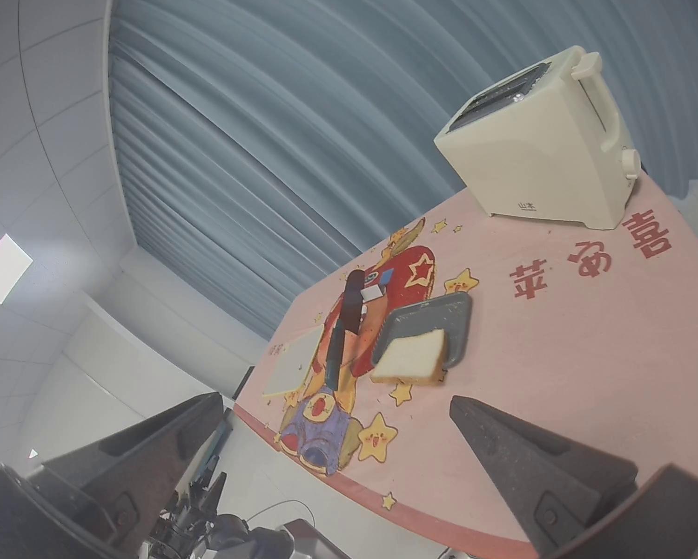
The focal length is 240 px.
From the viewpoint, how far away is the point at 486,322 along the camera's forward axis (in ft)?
0.846

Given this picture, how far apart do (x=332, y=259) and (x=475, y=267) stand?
1317mm

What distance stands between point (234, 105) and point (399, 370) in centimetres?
133.4

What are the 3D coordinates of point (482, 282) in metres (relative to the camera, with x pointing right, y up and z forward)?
(0.178, -0.003, 0.299)

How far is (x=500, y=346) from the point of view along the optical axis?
223mm

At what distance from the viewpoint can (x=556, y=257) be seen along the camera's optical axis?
0.728 ft

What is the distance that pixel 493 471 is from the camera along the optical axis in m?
0.064

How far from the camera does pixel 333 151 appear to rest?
103.6 centimetres

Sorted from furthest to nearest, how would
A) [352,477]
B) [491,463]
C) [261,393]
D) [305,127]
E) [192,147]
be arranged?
[192,147], [305,127], [261,393], [352,477], [491,463]

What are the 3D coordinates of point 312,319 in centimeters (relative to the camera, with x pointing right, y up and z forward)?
(-11.3, -12.5, 74.0)

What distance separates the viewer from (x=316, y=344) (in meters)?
0.599

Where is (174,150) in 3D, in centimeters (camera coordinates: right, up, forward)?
(-118.3, 88.6, 128.8)

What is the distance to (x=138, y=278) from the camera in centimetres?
292.7

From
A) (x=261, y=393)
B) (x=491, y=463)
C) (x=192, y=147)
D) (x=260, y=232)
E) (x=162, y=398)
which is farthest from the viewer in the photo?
(x=162, y=398)

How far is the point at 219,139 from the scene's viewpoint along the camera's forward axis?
44.50 inches

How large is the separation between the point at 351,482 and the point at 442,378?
0.170 meters

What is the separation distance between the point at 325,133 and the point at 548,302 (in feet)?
3.491

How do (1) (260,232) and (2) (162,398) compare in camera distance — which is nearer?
(1) (260,232)

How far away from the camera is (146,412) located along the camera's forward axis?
98.69 inches

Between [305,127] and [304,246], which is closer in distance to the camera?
[305,127]

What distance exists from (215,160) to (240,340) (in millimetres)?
3011

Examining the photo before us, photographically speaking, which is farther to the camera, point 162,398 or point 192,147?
point 162,398

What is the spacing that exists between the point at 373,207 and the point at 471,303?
0.992 meters
